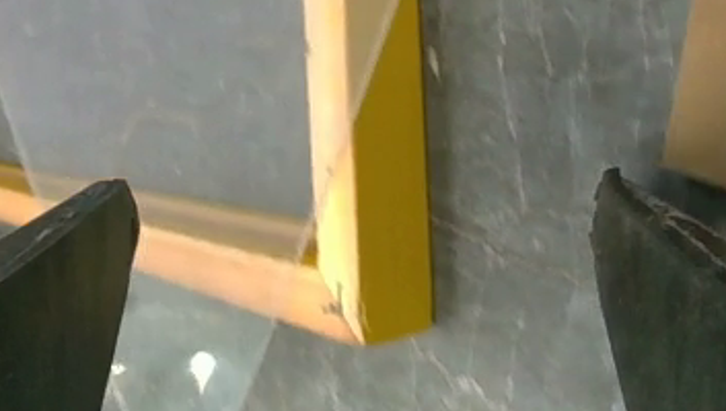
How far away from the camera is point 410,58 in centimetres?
18.9

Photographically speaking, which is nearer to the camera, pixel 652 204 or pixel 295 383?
pixel 652 204

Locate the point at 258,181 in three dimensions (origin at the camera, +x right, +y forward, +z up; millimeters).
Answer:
(-29, 251, 7)

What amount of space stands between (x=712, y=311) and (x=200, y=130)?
201mm

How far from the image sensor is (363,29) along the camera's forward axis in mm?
179

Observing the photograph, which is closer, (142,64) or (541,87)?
(541,87)

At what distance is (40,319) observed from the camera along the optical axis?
0.353 feet

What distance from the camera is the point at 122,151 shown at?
324 mm

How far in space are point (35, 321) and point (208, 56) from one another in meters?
0.171

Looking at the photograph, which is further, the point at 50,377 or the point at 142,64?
the point at 142,64

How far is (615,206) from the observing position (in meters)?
0.133

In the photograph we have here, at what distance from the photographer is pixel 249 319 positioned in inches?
10.44

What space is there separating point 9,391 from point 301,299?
0.107 meters

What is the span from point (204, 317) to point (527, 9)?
16.3cm

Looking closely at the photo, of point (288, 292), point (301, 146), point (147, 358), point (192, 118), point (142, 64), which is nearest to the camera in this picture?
point (288, 292)

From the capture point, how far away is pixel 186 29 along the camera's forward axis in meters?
0.275

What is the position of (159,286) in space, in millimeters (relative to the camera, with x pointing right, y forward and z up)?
(-69, 309, -27)

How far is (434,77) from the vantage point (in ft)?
0.618

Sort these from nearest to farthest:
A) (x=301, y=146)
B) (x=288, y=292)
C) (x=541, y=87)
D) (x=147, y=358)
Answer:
(x=541, y=87) < (x=288, y=292) < (x=301, y=146) < (x=147, y=358)

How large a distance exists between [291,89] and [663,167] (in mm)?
111

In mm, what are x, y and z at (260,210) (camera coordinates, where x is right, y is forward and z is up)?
(-29, 251, -1)

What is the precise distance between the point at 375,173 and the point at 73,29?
0.698 ft

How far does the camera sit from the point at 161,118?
0.972 feet
